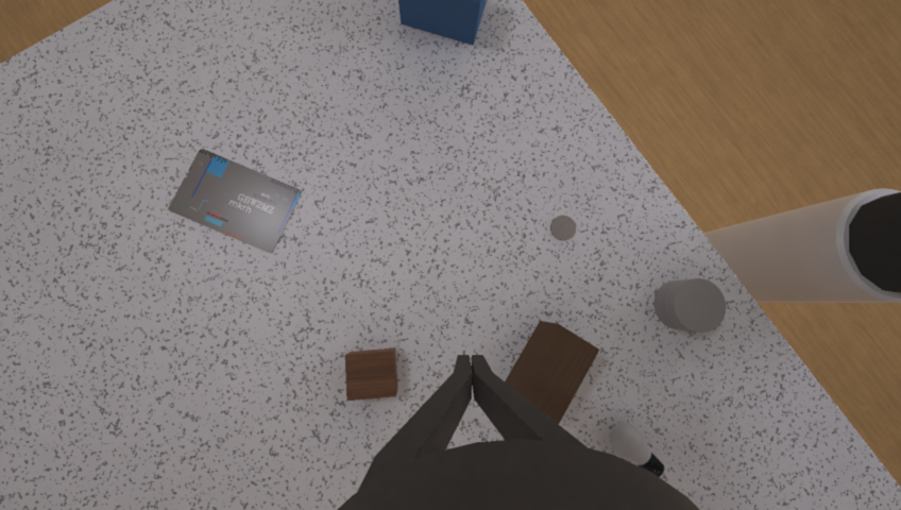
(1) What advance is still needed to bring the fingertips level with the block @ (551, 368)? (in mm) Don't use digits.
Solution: ninety-six millimetres
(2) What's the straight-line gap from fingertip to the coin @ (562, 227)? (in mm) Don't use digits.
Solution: one hundred eighty-eight millimetres
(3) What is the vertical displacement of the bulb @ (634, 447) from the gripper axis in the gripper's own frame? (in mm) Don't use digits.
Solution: one hundred one millimetres down
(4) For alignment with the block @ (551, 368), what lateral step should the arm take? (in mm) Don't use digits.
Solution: fifty-nine millimetres to the right
